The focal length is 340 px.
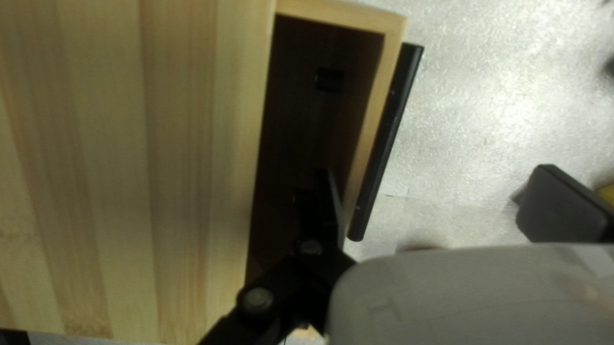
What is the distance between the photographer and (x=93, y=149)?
0.388 ft

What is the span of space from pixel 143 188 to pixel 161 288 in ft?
0.167

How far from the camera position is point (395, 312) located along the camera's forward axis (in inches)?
2.74

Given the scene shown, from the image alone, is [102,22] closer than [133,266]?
Yes

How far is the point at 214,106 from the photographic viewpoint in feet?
0.364

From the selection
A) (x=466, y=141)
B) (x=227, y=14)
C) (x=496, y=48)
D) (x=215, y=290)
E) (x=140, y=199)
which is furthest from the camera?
(x=466, y=141)

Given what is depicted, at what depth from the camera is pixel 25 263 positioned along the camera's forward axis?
14.3 cm

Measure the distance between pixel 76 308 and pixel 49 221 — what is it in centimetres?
4.9

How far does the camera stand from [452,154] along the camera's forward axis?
11.66 inches

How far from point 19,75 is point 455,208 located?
0.322 m

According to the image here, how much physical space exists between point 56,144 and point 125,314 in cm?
8.5

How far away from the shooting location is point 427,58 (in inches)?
10.24

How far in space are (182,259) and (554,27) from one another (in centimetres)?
28.9

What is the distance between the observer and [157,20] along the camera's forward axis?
99mm

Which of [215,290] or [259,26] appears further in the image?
[215,290]

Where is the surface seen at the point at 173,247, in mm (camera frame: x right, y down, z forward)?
(-53, 29, 139)

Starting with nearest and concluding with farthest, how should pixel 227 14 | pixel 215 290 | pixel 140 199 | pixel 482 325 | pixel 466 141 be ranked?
pixel 482 325, pixel 227 14, pixel 140 199, pixel 215 290, pixel 466 141

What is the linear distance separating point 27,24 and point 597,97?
0.356 metres

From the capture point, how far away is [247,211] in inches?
5.18

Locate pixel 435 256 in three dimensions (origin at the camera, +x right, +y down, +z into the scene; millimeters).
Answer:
(31, 19, 81)

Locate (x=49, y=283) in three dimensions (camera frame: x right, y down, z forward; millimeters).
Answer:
(-111, 47, 149)

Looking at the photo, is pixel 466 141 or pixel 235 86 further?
pixel 466 141

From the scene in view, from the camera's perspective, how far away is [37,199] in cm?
12.8
